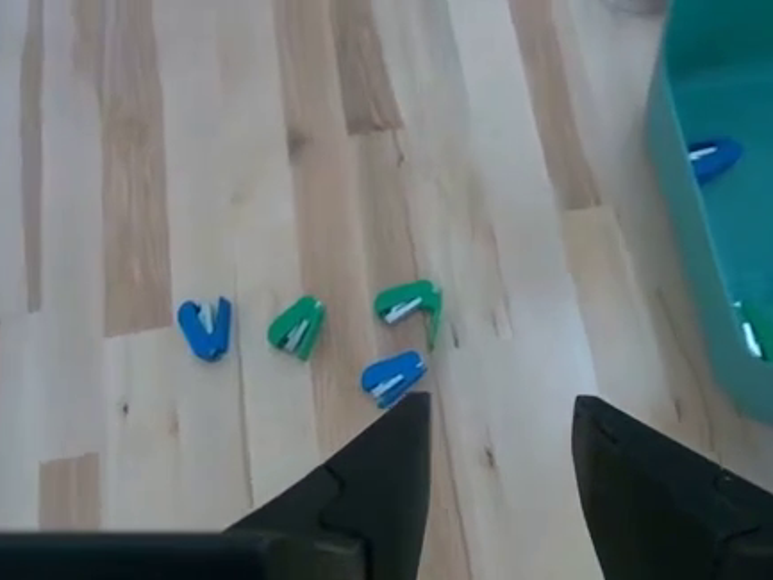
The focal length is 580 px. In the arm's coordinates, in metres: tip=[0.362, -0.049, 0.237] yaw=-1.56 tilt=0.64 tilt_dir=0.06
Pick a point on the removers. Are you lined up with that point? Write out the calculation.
Removers: at (395, 373)
Spot straight below the gripper: (483, 462)
Gap right in the picture: about -0.052 m
Gap up in the picture: about 0.052 m
Picture right, in the arm's axes = (cos(yaw), sin(yaw)) = (cos(-1.56), sin(-1.56)) = (0.011, -1.000)
Picture up, in the arm's axes = (-sin(yaw), cos(yaw)) = (1.000, 0.011)
Move = gap right * picture right + gap up * picture up = -0.052 * (0.011, -1.000) + 0.052 * (1.000, 0.011) = (0.051, 0.053) m
Target = tip + move = (0.362, -0.049) + (0.051, 0.053) = (0.413, 0.004) m
Distance to move = sqrt(0.051^2 + 0.053^2) = 0.074 m
Lined up (within 0.02 m)? 0.074 >= 0.02, so no
